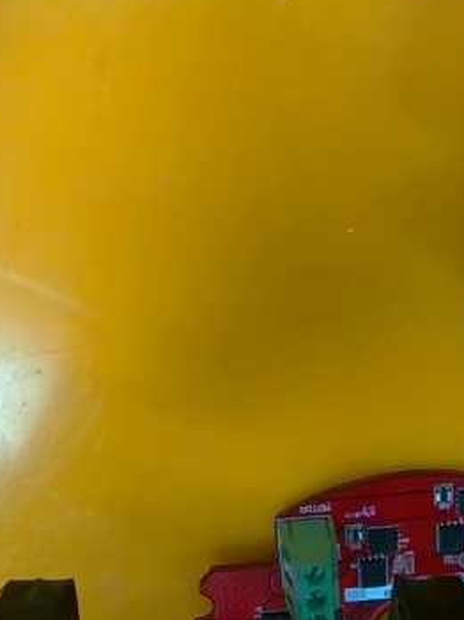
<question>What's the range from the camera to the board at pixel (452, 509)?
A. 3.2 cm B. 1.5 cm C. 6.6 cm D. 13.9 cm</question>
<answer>D. 13.9 cm</answer>
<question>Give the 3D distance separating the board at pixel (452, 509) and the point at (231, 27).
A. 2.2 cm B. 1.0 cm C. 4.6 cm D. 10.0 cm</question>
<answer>D. 10.0 cm</answer>
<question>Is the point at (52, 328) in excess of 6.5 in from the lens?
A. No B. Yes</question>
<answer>A. No</answer>
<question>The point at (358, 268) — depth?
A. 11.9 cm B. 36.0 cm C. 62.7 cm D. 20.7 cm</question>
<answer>A. 11.9 cm</answer>
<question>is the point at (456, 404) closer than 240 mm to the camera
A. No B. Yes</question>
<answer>B. Yes</answer>
